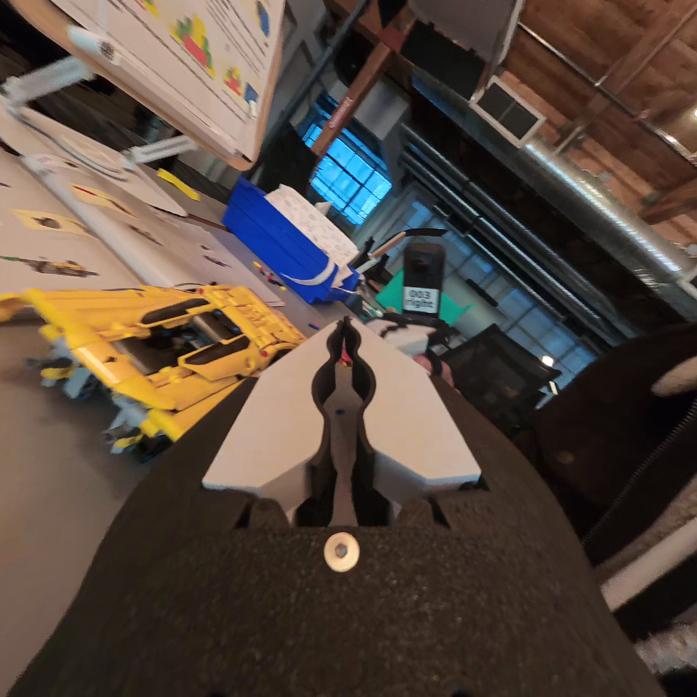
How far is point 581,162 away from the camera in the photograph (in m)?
3.42

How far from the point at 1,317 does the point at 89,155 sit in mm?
385

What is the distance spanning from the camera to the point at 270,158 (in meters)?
1.29

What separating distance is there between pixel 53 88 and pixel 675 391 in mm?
678

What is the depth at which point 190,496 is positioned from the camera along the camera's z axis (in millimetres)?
62

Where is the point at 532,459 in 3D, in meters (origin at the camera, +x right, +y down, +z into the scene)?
(0.201, 0.121, 0.320)

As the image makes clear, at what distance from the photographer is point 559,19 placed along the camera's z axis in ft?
8.48

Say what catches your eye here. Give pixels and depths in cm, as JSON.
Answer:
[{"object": "blue bin", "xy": [279, 241], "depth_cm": 59.8}, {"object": "instruction board", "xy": [188, 56], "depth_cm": 34.9}, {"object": "yellow lego car", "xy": [170, 347], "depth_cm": 18.9}, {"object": "grey table", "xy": [49, 490], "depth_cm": 12.4}]

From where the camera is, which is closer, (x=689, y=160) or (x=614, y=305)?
(x=689, y=160)

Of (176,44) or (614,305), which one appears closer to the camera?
(176,44)

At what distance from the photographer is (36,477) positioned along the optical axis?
0.410 feet

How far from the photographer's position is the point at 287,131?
4.272 ft

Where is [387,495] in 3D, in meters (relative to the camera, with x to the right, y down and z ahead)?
(0.010, 0.036, 0.073)

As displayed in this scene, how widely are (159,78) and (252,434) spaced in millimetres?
451

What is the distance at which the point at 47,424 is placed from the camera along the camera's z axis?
14.2 centimetres

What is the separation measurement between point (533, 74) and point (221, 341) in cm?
469.5

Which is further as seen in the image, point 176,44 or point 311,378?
point 176,44

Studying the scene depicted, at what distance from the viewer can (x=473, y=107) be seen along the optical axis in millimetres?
2929
